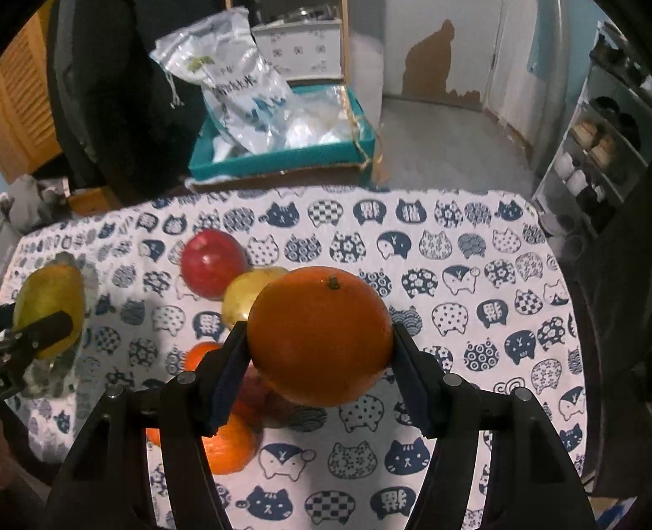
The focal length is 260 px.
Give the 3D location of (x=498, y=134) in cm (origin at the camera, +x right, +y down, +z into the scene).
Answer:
(101.1, -75.4, 113.8)

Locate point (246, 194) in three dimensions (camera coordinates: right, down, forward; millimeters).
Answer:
(-102, -90, 316)

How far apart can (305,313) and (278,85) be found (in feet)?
1.937

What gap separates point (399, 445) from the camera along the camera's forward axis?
18.5cm

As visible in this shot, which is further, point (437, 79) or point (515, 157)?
point (437, 79)

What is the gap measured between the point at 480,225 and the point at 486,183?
82.4 cm

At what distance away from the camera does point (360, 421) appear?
0.198 m

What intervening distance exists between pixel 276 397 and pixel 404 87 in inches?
65.62

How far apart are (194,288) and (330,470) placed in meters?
0.211

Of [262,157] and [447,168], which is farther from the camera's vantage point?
[447,168]

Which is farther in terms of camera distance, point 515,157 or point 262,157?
point 515,157

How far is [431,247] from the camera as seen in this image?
11.30 inches

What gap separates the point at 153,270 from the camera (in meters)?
0.277

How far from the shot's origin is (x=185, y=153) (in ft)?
1.924

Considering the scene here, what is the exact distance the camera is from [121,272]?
0.260m

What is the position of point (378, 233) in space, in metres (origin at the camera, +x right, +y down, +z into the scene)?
(0.061, -0.037, 0.295)

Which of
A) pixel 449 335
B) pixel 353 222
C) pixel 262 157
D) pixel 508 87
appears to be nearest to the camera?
pixel 449 335

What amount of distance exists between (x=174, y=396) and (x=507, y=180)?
4.217ft

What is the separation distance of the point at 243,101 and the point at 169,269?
34.6 centimetres

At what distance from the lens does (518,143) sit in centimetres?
109.8

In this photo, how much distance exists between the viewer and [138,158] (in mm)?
493

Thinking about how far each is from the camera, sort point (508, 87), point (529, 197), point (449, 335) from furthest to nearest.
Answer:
point (508, 87), point (529, 197), point (449, 335)

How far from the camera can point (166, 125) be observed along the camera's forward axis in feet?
1.580
